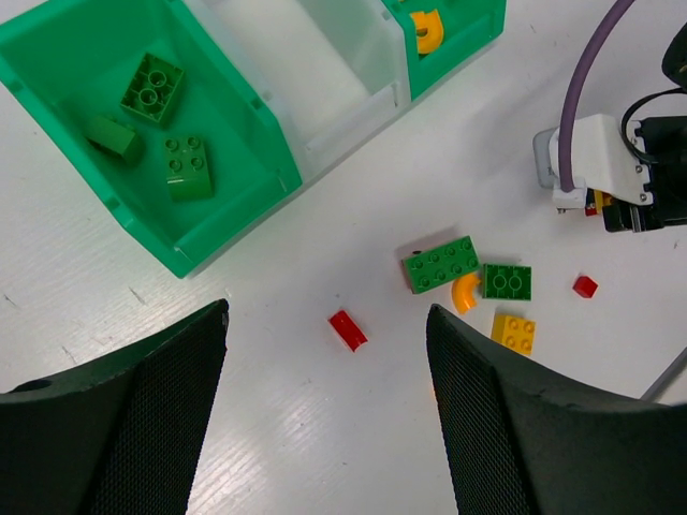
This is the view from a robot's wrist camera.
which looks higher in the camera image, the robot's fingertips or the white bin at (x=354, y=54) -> The white bin at (x=354, y=54).
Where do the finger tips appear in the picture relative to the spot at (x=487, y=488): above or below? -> Above.
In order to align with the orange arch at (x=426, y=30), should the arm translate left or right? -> Right.
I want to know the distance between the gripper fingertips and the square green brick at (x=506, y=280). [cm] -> 27.8 cm.
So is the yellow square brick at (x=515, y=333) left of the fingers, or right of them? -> Right.
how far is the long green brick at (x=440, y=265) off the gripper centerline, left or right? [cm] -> Right 8.8 cm.
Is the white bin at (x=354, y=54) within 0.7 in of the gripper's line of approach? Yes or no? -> No.
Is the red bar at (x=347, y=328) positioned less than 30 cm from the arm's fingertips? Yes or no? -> Yes.
